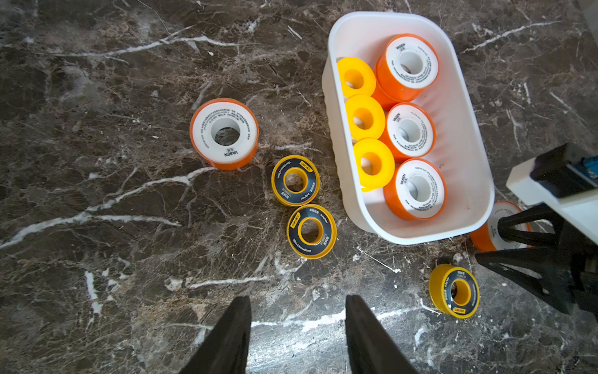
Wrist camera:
Of the orange white-faced tape spool located at x=223, y=113 and the white storage box located at x=362, y=33, the object with the larger distance to the gripper's fingertips is the white storage box.
To line up with the gripper, the plain yellow spool located at x=370, y=150 must be moved to the left in this image.
The vertical direction in the picture that takes the white storage box located at x=362, y=33 to the plain yellow spool located at x=370, y=150 is down.
